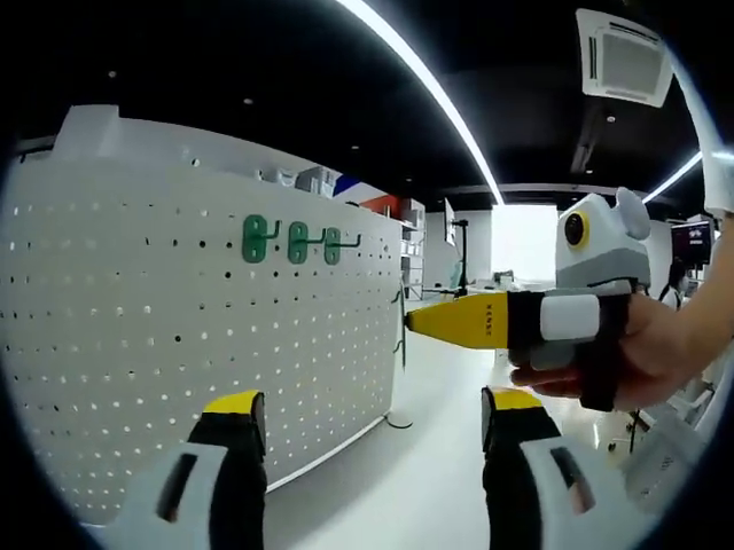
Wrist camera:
How far away does the white pegboard panel at (207, 344) sit from the point where this was shot (metres)?
It's about 0.171 m away.

Compute the depth of the pale floor at (424, 458) in camera coordinates. Answer in metres.
It's about 0.299 m away.

Depth reading at point (492, 447) (metres)?
It's 0.061 m away.

Point (416, 259) vs point (515, 120), which is nearer the lens?
Closer: point (515, 120)

Looking at this photo, is point (255, 296) farther from the camera than point (404, 394)?
no

